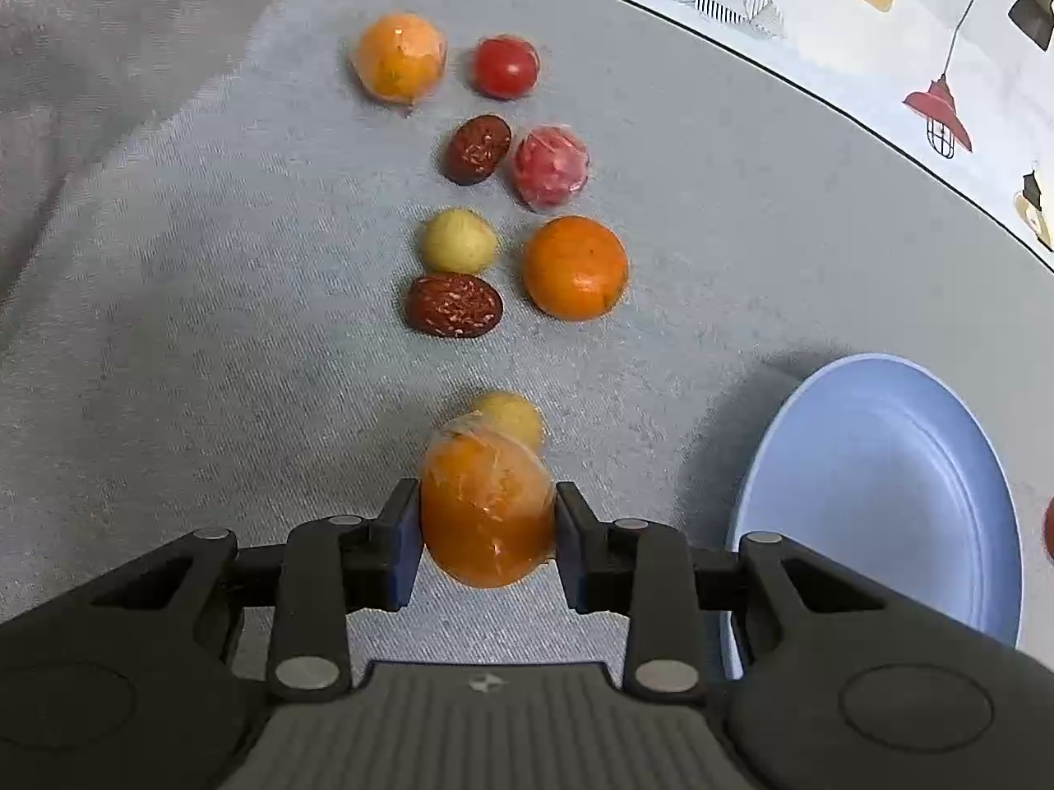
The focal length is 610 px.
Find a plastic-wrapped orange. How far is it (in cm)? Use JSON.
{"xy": [488, 493], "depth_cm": 13.1}
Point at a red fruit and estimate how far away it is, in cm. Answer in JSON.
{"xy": [506, 66], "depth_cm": 24.4}
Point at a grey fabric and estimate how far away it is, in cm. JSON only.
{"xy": [127, 326], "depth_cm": 18.3}
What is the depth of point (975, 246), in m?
0.323
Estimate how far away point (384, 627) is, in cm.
17.0
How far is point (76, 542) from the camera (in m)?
0.154
